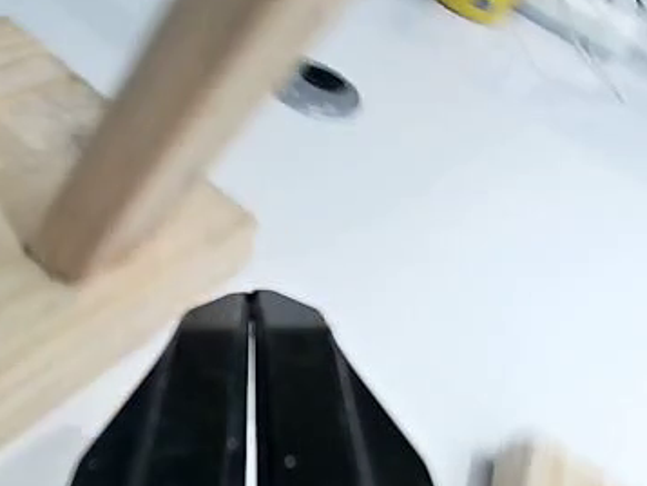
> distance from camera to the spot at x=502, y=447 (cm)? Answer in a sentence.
Seen from the camera, the spot at x=502, y=447 lies at a depth of 18.4cm.
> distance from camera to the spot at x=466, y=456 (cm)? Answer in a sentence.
Seen from the camera, the spot at x=466, y=456 lies at a depth of 17.5cm.
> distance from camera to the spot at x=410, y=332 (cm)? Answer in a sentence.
Seen from the camera, the spot at x=410, y=332 lies at a depth of 20.4cm.
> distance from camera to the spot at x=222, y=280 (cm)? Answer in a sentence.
Seen from the camera, the spot at x=222, y=280 lies at a depth of 18.2cm.
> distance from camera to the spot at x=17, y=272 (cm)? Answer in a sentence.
Seen from the camera, the spot at x=17, y=272 lies at a depth of 12.9cm.
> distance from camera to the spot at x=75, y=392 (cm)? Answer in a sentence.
Seen from the camera, the spot at x=75, y=392 lies at a depth of 13.5cm.
